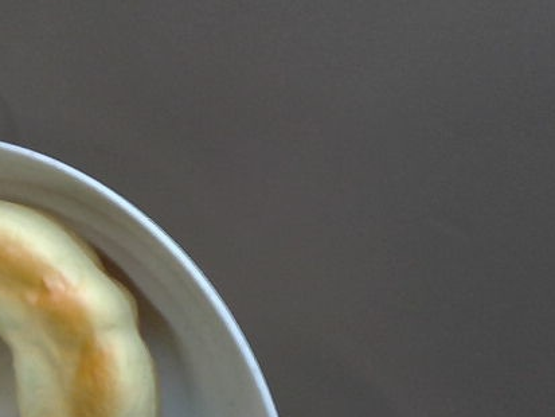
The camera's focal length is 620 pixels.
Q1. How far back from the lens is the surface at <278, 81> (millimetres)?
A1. 280

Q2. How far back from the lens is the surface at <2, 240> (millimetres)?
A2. 176

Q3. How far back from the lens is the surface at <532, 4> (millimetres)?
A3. 244

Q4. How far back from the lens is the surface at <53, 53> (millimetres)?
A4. 324

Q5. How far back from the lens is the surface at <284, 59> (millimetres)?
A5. 280

